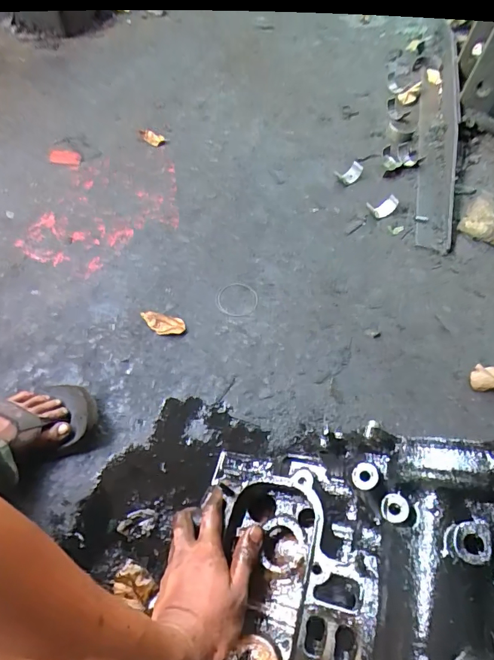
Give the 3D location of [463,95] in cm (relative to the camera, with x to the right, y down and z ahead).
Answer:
(53.8, -58.3, 105.8)

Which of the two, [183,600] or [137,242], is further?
[137,242]

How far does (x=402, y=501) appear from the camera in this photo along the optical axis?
0.302m

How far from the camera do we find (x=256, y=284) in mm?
857

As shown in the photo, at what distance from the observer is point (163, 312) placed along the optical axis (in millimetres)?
816

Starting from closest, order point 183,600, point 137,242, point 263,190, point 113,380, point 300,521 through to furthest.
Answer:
point 183,600, point 300,521, point 113,380, point 137,242, point 263,190

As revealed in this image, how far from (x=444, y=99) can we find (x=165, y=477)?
111.5 cm

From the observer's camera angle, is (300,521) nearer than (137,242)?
Yes

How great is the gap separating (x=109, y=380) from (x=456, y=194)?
0.868 meters

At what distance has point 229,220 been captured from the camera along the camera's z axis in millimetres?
968

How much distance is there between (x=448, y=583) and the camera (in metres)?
0.274

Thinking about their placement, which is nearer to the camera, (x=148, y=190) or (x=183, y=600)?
(x=183, y=600)

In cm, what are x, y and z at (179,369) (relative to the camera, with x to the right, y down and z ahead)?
(-12.0, 7.1, 76.0)

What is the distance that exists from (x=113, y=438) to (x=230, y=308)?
319mm

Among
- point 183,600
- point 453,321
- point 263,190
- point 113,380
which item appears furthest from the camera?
point 263,190

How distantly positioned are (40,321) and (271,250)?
1.546 ft

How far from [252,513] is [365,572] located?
129mm

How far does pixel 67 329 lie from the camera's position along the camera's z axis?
792 millimetres

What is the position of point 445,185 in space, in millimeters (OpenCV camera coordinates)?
(465, -337, 995)

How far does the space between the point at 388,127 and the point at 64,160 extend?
31.58 inches

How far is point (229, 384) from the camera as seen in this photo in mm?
747

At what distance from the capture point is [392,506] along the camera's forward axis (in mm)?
304

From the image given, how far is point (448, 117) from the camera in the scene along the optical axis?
1.088m
